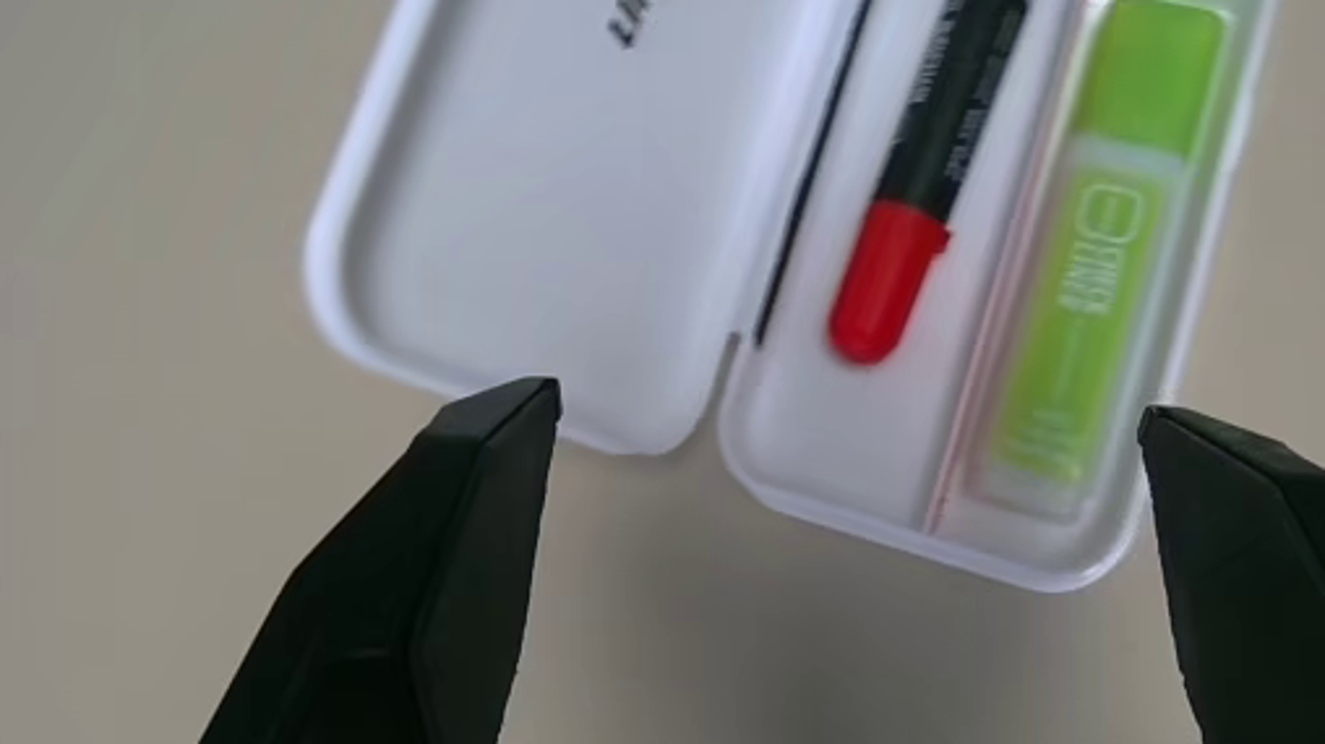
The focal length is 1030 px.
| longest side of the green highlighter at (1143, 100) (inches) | 4 |
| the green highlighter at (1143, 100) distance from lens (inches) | 8 |
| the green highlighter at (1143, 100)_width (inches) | 1 |
